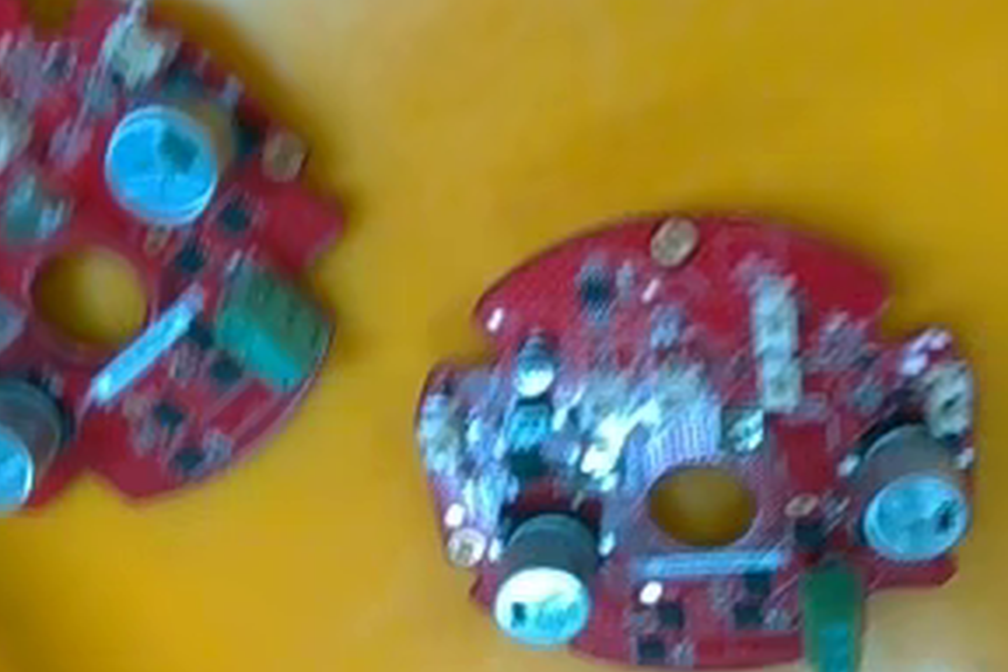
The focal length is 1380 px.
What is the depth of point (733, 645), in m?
0.251
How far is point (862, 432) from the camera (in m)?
0.224
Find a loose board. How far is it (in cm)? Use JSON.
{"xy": [705, 442], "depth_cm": 22.7}
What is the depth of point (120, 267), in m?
0.229
